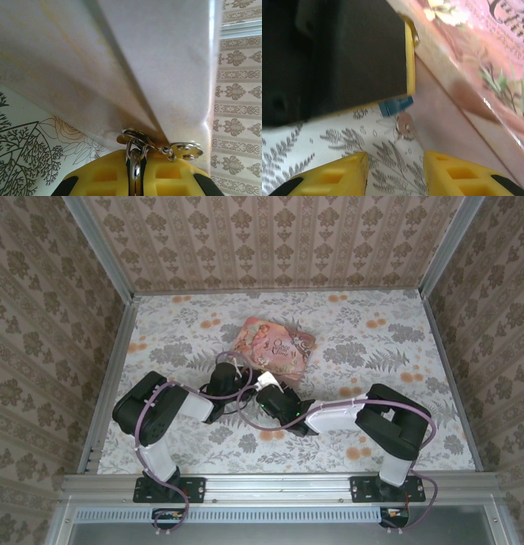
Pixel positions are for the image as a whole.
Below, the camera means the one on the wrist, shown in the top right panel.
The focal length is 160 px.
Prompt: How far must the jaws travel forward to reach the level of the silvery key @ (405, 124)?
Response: about 1.8 centimeters

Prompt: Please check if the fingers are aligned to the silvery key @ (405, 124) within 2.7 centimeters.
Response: yep

